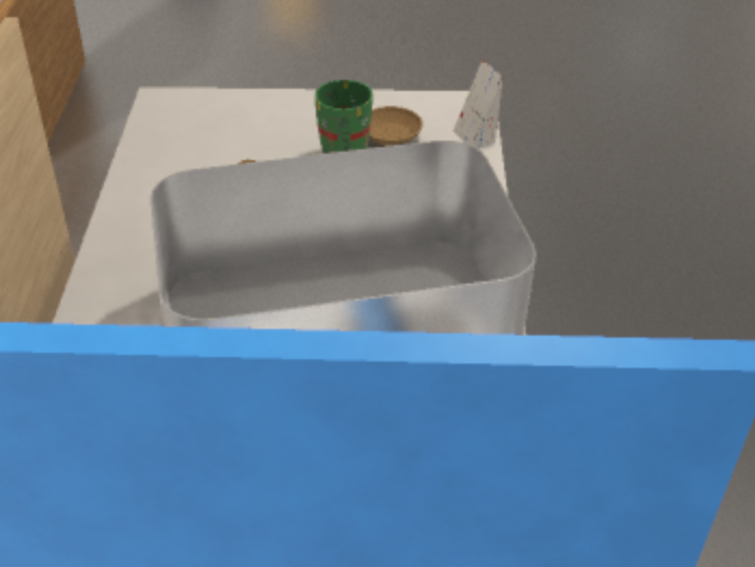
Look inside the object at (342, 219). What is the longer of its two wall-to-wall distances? 0.381 metres.
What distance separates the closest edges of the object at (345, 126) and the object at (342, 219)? 0.162 metres.
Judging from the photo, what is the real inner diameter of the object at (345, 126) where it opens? 0.074 metres.
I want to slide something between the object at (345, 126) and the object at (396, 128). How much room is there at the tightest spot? 0.012 metres.
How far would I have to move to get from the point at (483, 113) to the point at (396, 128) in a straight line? 0.131 metres.
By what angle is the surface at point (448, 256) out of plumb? 89 deg.
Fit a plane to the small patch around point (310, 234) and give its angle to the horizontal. 90 deg.
